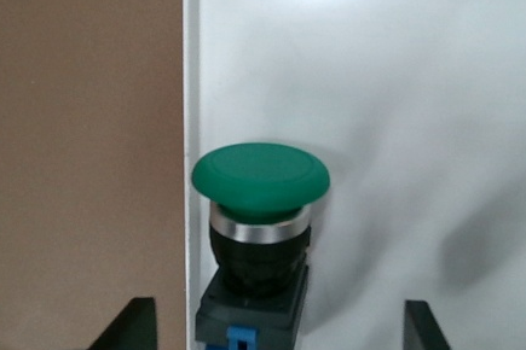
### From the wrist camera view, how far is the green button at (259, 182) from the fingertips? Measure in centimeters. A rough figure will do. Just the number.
6

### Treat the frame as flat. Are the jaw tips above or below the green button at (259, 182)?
below

